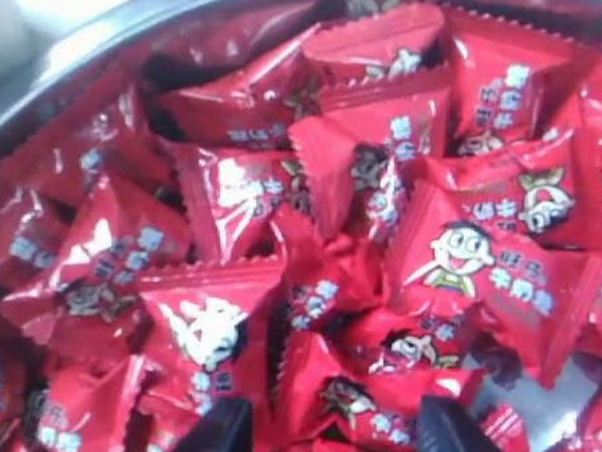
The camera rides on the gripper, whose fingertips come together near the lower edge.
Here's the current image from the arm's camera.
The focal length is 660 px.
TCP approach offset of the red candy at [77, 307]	2.7 centimeters
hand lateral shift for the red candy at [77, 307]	5.4 centimeters left
